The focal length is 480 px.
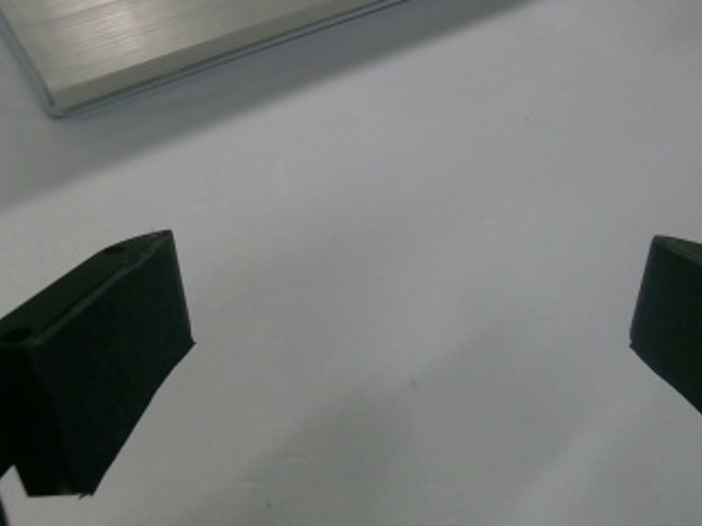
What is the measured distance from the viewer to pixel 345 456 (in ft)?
0.450

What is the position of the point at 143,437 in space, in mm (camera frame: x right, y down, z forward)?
(-60, 51, 141)

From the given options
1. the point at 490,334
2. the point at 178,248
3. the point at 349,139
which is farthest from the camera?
the point at 349,139

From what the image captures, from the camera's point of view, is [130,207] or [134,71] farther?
[134,71]

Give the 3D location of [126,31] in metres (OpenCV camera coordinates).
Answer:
(-0.115, -0.119, 0.251)

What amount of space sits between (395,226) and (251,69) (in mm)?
131

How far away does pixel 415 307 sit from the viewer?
16.7 cm

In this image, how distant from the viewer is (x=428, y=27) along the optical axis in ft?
0.933

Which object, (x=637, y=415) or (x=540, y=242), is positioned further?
(x=540, y=242)

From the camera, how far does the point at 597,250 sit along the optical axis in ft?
0.598

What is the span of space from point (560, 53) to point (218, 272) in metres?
0.230

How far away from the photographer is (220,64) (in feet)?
0.843

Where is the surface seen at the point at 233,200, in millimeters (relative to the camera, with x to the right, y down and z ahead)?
(-48, -26, 198)

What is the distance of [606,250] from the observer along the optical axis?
7.18 inches

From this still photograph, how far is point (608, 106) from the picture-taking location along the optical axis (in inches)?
9.41

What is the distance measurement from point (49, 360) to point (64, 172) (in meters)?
0.176

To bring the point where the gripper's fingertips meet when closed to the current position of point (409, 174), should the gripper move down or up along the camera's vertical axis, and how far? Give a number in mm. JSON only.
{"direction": "up", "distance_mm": 41}

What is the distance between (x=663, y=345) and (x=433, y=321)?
0.085m

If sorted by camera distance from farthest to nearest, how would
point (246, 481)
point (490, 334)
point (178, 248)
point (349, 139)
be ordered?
1. point (349, 139)
2. point (178, 248)
3. point (490, 334)
4. point (246, 481)

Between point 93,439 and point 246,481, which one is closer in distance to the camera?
point 93,439

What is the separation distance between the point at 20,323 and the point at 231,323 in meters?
0.100

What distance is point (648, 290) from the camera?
3.45 inches

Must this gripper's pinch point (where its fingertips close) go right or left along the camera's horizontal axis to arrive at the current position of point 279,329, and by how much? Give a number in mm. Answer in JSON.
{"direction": "left", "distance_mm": 40}

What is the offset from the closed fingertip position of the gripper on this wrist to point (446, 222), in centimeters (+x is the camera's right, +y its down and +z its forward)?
(2.3, -1.8, 8.0)

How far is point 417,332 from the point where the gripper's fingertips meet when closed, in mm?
55

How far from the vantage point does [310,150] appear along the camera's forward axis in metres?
0.217

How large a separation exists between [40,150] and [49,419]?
19.5 cm
